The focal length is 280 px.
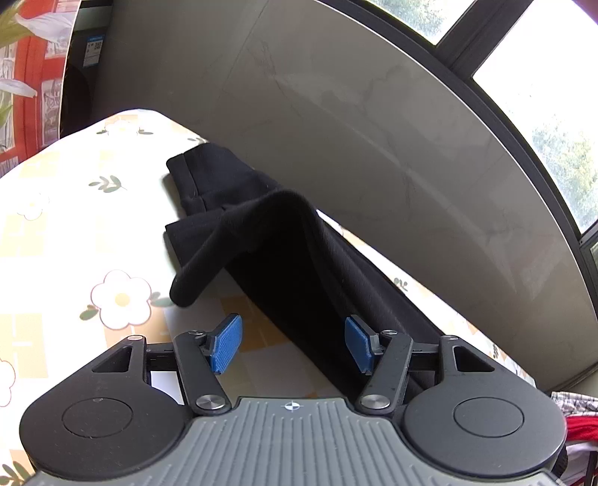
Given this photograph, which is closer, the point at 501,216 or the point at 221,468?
the point at 221,468

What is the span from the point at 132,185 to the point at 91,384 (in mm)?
272

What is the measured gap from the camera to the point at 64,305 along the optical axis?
17.0cm

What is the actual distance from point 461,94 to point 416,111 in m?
0.160

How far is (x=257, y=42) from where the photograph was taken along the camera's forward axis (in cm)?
48.3

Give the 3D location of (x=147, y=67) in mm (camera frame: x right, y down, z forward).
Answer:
(-403, -527, 568)

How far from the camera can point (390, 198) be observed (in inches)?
24.60

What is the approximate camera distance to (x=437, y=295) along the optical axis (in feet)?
2.438

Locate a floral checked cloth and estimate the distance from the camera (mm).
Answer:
[56, 239], 188 mm

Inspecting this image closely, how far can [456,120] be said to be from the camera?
0.462 meters

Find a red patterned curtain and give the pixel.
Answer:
(26, 74)

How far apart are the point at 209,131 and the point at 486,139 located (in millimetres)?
671

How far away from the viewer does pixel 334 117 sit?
1.809ft

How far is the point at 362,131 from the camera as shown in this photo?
55.1 centimetres

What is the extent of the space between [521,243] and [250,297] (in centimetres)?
72.3

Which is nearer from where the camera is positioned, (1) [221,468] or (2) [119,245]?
(1) [221,468]

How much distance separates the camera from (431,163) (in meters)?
0.541

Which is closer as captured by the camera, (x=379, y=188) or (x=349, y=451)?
(x=349, y=451)

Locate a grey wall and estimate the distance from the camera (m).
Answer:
(336,111), 0.542 m

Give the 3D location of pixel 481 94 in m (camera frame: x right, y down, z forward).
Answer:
(0.490, -0.418, 0.507)
